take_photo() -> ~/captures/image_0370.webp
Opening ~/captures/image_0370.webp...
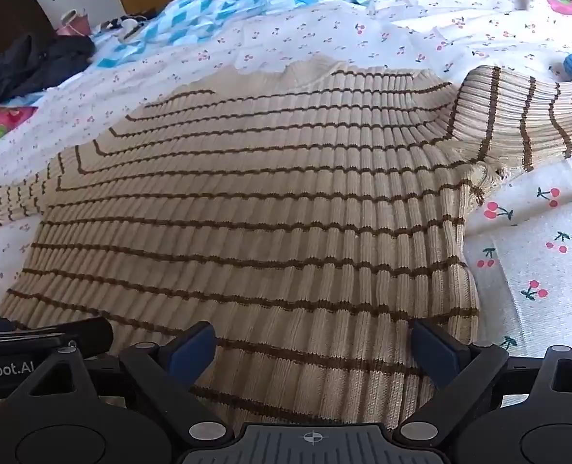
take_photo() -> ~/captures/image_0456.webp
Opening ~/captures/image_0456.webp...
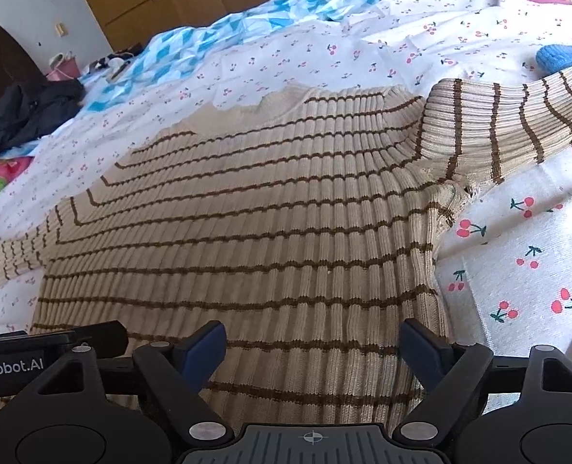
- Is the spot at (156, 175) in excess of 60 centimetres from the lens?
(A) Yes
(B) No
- B
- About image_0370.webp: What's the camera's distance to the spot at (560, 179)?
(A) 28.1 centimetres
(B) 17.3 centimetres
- B
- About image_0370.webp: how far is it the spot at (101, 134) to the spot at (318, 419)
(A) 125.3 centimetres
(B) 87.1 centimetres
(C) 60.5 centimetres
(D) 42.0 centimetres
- D
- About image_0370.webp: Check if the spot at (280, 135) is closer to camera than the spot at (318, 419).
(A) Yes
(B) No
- B
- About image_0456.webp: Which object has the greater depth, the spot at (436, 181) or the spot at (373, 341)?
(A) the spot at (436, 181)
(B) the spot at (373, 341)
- A
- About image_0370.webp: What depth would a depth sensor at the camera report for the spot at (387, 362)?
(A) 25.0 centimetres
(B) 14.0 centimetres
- B
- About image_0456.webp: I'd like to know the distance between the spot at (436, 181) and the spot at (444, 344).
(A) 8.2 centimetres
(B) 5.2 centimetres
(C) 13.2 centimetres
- C
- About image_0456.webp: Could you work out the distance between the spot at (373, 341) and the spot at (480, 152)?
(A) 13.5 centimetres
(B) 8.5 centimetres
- A
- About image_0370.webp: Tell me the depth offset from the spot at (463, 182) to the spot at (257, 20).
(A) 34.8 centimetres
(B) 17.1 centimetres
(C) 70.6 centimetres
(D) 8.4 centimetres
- A
